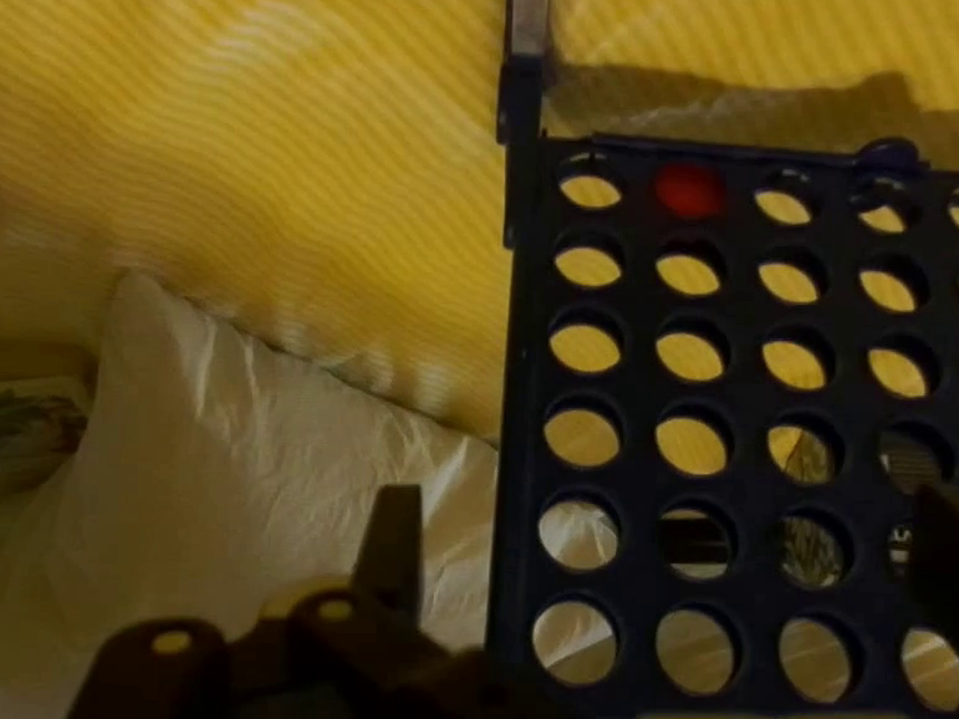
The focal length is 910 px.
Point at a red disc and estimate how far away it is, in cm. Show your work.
Position in the image: (689, 190)
Edges: (654, 191), (724, 191)
Size in pixels = 724 − 654 = 70 px
Physical size ≈ 2.5 cm
Depth = focal length × physical size ÷ size in pixels = 910 × 2.5 ÷ 70 = 32.5 cm
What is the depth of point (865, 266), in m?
0.308
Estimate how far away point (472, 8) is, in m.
0.322
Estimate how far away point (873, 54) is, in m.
0.321
